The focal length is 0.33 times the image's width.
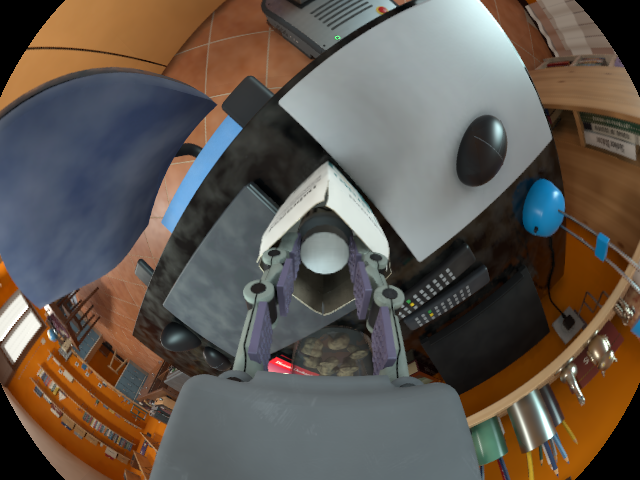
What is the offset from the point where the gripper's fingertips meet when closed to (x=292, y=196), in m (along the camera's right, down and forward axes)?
(-0.032, -0.060, 0.081)

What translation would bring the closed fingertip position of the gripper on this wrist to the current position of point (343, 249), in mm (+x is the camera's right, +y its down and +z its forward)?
(13, -7, 7)

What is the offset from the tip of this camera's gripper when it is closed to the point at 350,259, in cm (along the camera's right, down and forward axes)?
(1.8, 0.0, 0.5)

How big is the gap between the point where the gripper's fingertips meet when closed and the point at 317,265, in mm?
16

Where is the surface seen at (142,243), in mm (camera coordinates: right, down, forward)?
(-1348, 27, 1207)

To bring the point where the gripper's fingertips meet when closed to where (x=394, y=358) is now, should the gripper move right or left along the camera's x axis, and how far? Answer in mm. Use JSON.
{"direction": "right", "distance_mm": 23}

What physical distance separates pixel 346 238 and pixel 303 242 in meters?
0.031

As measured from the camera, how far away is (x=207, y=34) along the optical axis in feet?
1.999

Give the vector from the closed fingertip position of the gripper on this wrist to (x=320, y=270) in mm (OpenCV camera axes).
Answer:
(-3, 9, 17)

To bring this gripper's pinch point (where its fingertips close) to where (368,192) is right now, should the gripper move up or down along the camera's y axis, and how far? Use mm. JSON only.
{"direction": "up", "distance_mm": 67}

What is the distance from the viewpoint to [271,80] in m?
0.768

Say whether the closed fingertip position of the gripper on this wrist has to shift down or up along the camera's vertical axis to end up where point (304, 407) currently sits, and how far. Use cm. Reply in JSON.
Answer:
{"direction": "down", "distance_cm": 2.4}

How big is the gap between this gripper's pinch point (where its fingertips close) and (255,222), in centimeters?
15.1

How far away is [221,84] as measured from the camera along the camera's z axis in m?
0.764

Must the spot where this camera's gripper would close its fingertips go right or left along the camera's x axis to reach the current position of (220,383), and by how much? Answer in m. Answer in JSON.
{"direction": "left", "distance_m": 0.028}

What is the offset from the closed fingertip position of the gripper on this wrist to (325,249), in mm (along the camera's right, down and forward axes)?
(1, -7, 8)

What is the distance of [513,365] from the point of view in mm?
335

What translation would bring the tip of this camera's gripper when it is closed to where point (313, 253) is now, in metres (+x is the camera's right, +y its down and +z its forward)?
(-0.008, -0.004, 0.010)

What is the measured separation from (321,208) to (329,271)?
0.050 metres

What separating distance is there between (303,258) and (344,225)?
0.039m
